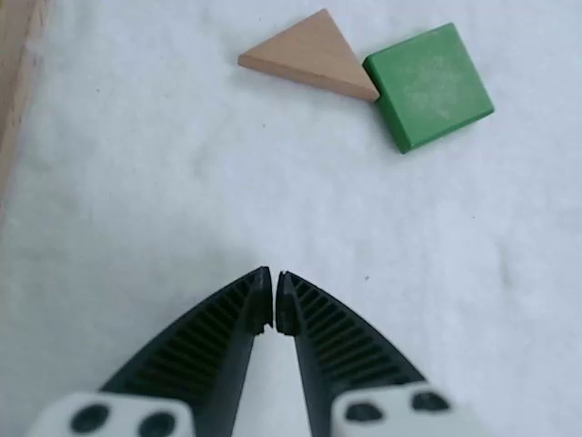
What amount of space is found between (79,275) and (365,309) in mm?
92

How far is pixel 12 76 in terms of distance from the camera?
0.396ft

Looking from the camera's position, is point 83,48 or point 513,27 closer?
point 83,48

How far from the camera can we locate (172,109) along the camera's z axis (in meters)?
0.134

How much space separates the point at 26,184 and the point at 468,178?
0.147 m

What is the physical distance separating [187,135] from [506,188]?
114 millimetres

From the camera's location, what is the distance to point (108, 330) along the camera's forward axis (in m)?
0.128

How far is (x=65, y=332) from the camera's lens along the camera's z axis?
126 mm

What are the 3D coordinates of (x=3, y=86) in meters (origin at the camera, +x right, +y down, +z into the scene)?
(-0.088, -0.039, 0.120)

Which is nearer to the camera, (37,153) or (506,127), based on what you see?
(37,153)

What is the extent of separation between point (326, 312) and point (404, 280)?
4.7 centimetres

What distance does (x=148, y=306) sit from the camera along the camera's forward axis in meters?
0.130

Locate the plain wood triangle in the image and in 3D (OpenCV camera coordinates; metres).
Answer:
(313,56), at (0.004, -0.053, 0.135)

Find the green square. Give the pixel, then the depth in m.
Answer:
(427,86), 0.140 m

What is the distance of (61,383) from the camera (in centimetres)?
12.5

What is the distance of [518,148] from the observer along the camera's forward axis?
151mm

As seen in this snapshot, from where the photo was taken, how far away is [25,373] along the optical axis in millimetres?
124

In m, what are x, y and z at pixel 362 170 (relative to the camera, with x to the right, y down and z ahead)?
(0.021, -0.017, 0.142)
